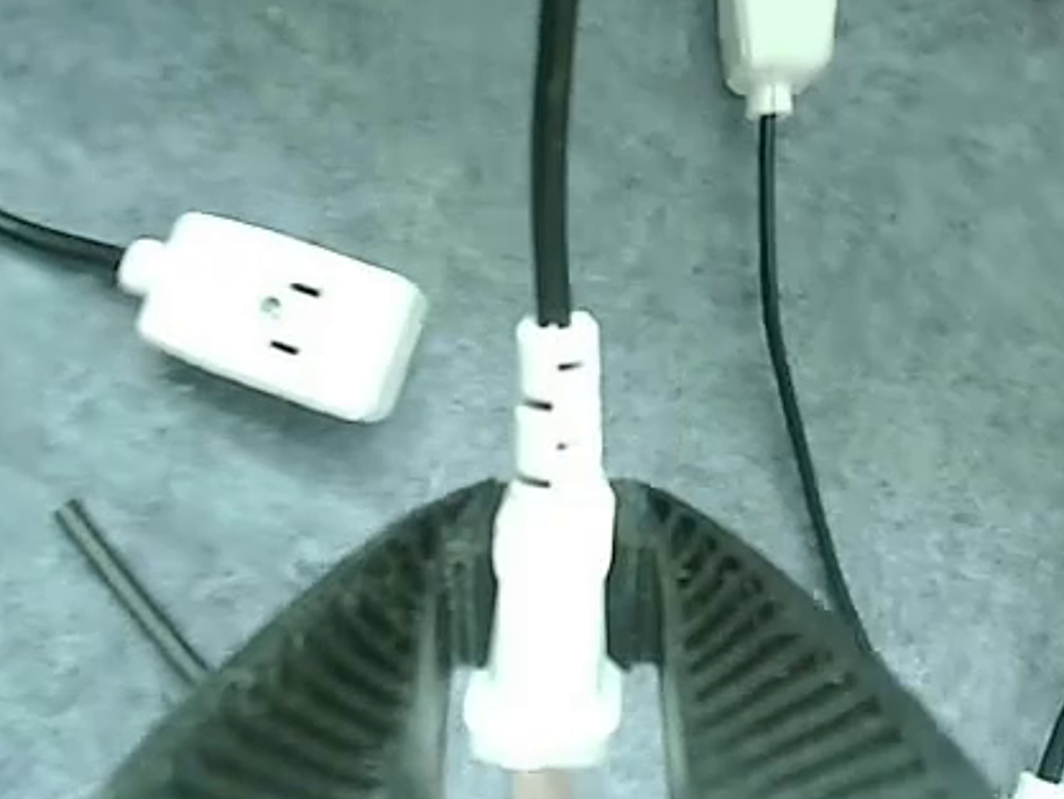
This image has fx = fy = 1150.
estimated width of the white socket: 30 millimeters
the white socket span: 60 millimeters
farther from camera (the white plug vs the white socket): the white socket
